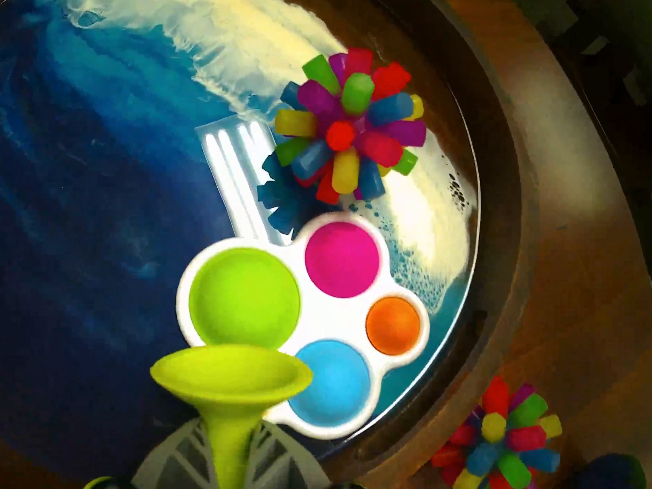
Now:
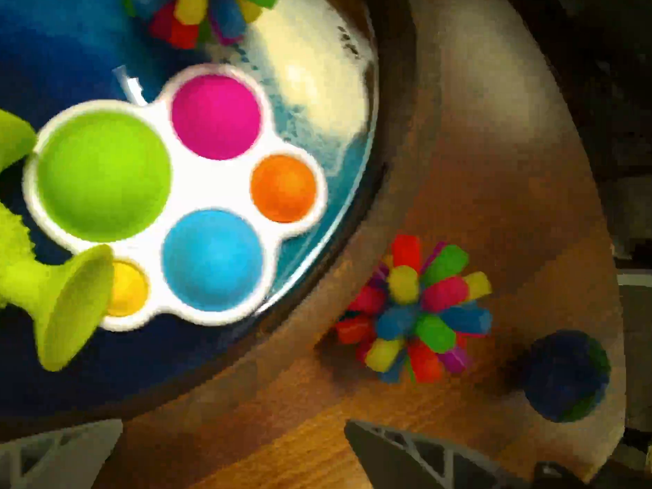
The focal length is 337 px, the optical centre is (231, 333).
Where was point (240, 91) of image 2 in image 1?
[364, 238]
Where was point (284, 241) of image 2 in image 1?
[389, 371]
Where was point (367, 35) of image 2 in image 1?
[474, 183]
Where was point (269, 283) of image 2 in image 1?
[372, 406]
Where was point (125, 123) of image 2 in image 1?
[266, 261]
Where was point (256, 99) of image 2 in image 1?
[377, 245]
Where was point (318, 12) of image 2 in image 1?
[433, 160]
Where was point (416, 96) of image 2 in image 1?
[517, 257]
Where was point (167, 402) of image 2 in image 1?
out of view
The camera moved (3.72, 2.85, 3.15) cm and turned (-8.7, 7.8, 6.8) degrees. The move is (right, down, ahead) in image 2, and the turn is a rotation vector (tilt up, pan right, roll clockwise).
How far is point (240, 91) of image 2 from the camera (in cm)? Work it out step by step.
Match in image 1: (364, 238)
Lens distortion: too large to triangulate
Depth by eye ≈ 15.2 cm
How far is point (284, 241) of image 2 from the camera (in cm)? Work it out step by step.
Match in image 1: (389, 371)
Lens distortion: small
Without the rotation = (389, 371) rotated by (8.7, -7.8, -6.8) degrees = (336, 304)
Disparity in y = 304 - 241 = 63 px
Pixels from centre = 304 - 333 = -29 px
Depth = (focal length · move down - pixels from centre · move ahead) / disparity = (337 · 2.85 - (-29) · 3.15) / 63 = (960.45 - (-91.35)) / 63 = 1051.8 / 63 = 16.7 cm
